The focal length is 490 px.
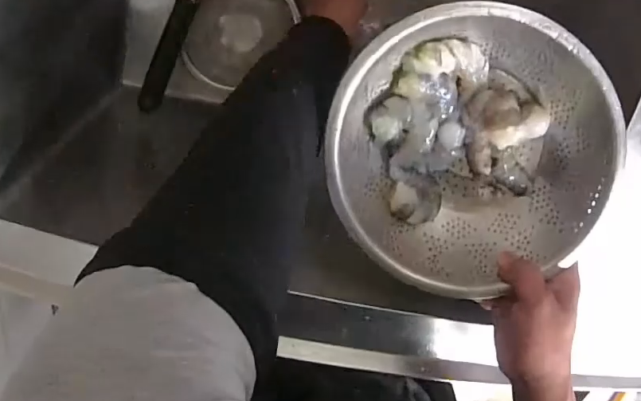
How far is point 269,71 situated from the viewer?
44.1cm

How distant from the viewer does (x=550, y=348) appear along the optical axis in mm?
335

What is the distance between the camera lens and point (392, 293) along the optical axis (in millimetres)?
438

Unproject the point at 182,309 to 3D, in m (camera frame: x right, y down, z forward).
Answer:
(-0.055, 0.044, 0.188)

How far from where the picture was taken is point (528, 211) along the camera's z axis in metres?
0.401

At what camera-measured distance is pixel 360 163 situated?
1.293ft

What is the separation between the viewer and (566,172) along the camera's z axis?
374 millimetres

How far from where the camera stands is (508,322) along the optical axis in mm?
373

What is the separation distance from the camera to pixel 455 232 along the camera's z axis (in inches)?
16.37

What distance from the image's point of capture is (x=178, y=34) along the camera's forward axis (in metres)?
0.550
